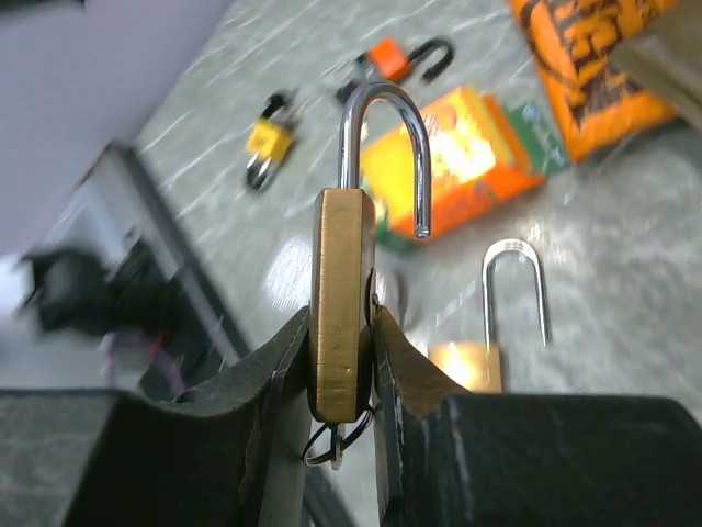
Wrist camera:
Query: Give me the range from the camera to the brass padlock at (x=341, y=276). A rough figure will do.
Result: About 96 mm from the camera.
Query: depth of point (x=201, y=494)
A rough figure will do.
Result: Point (x=201, y=494) sits about 55 mm away.
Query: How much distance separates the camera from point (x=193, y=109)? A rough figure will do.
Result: That's 577 mm.
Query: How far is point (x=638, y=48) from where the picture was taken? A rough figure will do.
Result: It's roughly 273 mm from the lens.
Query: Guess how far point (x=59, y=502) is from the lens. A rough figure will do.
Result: Looks like 31 mm.
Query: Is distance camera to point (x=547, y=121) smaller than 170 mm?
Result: No
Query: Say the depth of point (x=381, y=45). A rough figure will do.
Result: 417 mm.
